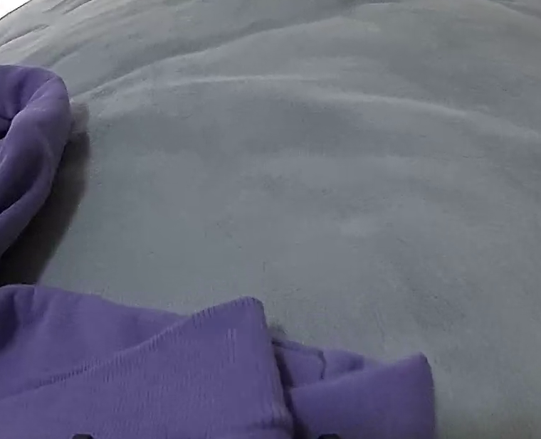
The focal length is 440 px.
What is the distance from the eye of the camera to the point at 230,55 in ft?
1.002

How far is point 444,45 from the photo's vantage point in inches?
10.28

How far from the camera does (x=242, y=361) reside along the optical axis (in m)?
0.134

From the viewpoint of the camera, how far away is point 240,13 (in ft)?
1.181

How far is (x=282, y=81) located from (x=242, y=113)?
38mm

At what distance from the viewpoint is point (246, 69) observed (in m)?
0.284

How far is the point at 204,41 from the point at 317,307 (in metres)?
0.263

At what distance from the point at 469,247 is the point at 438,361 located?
50 millimetres

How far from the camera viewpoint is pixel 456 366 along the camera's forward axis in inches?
4.99

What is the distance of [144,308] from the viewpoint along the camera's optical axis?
0.165 m

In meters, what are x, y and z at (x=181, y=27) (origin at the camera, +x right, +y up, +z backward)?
(-0.073, 0.181, -0.369)

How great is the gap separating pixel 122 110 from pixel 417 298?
0.752ft

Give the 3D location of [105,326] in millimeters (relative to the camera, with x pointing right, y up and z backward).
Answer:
(-66, -42, -162)

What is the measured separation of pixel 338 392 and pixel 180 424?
0.165 ft

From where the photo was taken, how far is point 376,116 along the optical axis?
220mm

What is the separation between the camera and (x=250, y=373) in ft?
0.426

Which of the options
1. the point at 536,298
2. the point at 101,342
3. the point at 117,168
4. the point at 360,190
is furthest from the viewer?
the point at 117,168

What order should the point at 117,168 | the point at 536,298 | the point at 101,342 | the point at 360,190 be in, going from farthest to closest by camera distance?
the point at 117,168 > the point at 360,190 > the point at 101,342 > the point at 536,298

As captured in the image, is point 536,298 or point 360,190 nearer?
point 536,298

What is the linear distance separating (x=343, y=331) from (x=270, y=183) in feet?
0.274

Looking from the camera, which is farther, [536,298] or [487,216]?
[487,216]

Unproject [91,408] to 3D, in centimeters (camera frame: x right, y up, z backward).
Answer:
(-6.2, -6.4, -13.1)

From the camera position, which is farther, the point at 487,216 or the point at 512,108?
the point at 512,108
